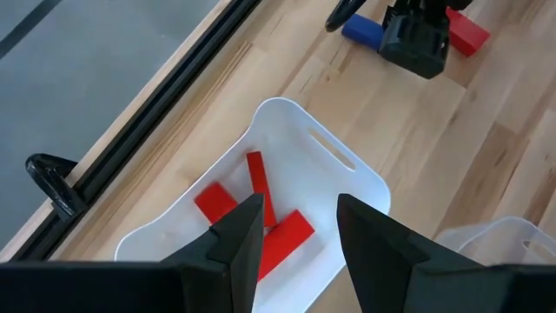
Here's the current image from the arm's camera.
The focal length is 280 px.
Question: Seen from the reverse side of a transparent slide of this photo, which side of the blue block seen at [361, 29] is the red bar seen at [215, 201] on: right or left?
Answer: right

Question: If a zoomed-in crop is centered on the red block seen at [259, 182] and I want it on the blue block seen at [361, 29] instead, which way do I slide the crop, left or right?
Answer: right

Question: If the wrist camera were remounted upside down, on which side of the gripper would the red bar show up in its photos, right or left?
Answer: right

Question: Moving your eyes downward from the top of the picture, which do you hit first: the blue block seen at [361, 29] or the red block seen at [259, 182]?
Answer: the blue block

